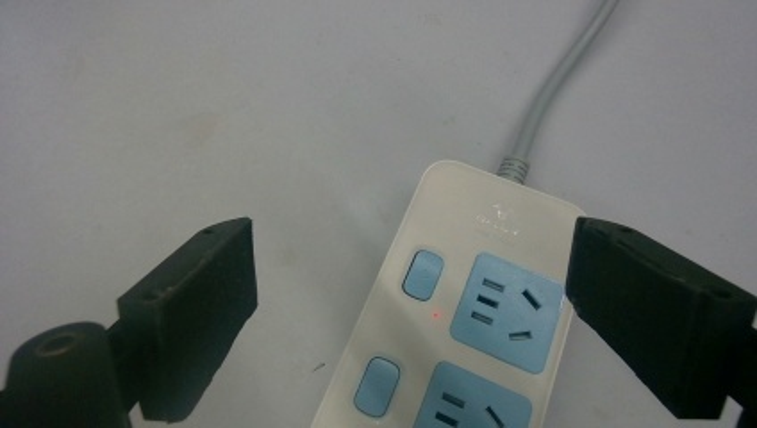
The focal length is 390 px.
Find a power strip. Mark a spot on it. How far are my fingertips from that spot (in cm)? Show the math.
Where the fingertips would meet: at (408, 236), depth ≈ 11.2 cm
Power strip: at (450, 361), depth ≈ 13.2 cm
Forward = object depth - fingertip depth = 13.2 - 11.2 = 2.0 cm
Right of the fingertips ≈ 1.6 cm
Down from the fingertips ≈ 4.4 cm
Total distance = √(forward² + right² + down²) = √(2.0² + 1.6² + 4.4²) = 5.1 cm
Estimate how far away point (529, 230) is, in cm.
14.6
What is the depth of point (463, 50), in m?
0.209
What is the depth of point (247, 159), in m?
0.192
